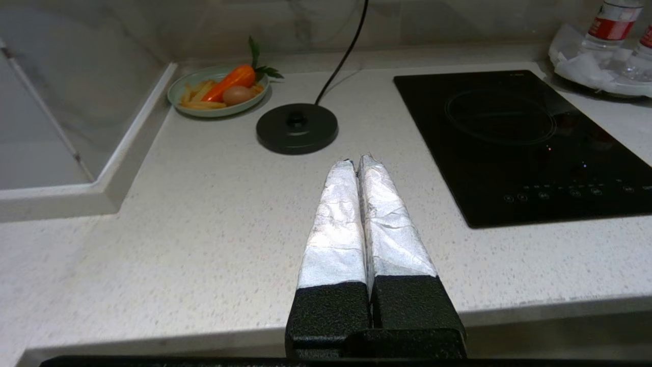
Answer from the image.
Which one's further back, the point at (x=154, y=293) or the point at (x=76, y=231)?
The point at (x=76, y=231)

I'd like the distance from the camera to the point at (x=233, y=57).
72.1 cm

Depth ordering question: the point at (x=382, y=35) in front of the point at (x=17, y=220) relative to the camera?
No

What is the distance between the camera and the point at (x=176, y=276)?
36.6 cm

how far is it the point at (x=154, y=293) to the point at (x=176, y=276)
2.7 cm

Estimate how far from the lens the point at (x=16, y=164) is.
39.0 cm

